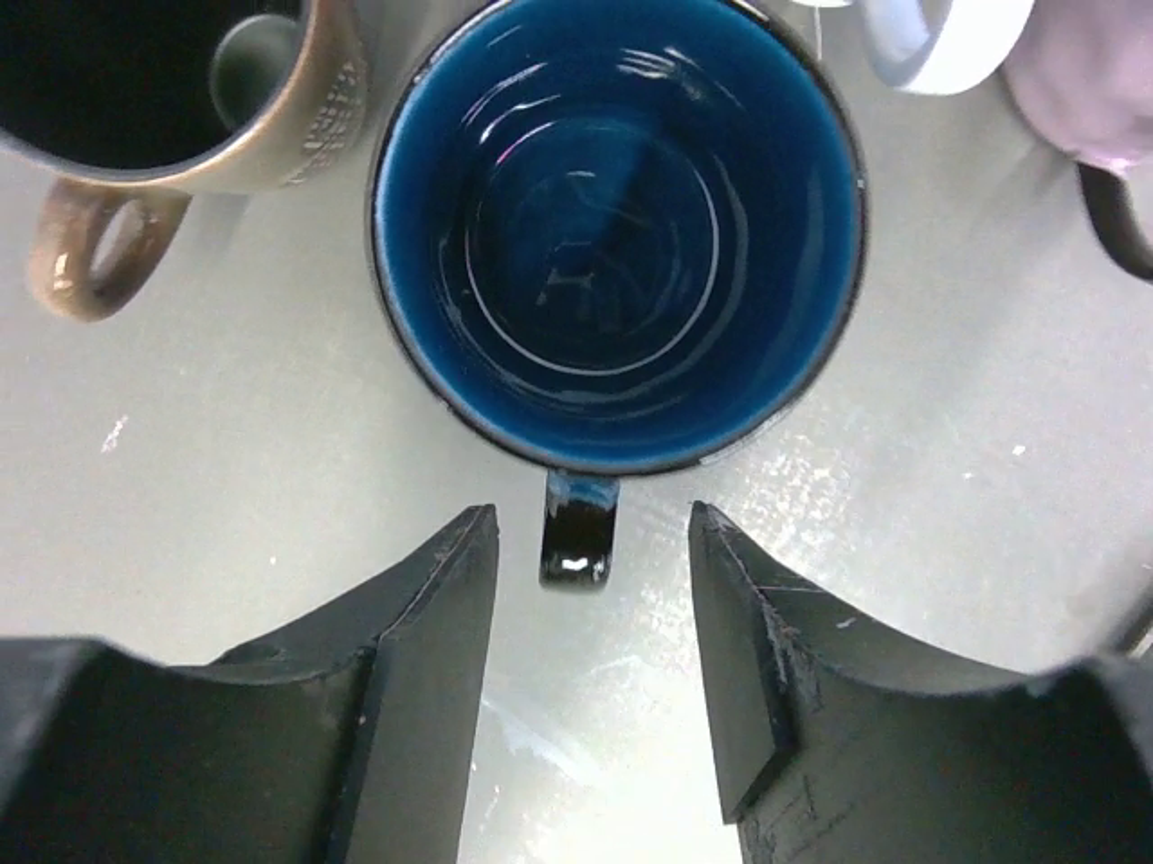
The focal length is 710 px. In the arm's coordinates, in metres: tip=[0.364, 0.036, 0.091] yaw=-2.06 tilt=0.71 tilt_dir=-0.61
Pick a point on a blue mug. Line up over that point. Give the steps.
Blue mug: at (613, 225)
Spot straight below the gripper: (590, 523)
Gap right in the image ≈ 0.010 m
Gap up in the image ≈ 0.065 m
Image right, in the arm's axes = (cos(yaw), sin(yaw)) = (cos(-2.06), sin(-2.06)) = (-0.470, -0.883)
Image up, in the arm's axes = (-sin(yaw), cos(yaw)) = (0.883, -0.470)
Move = gap right * image right + gap up * image up = 0.010 * (-0.470, -0.883) + 0.065 * (0.883, -0.470) = (0.053, -0.039) m
New position = tip + move = (0.364, 0.036) + (0.053, -0.039) = (0.417, -0.003) m
Distance to move = sqrt(0.053^2 + (-0.039)^2) = 0.066 m
Lined up already (within 0.02 m)? 0.066 >= 0.02, so no
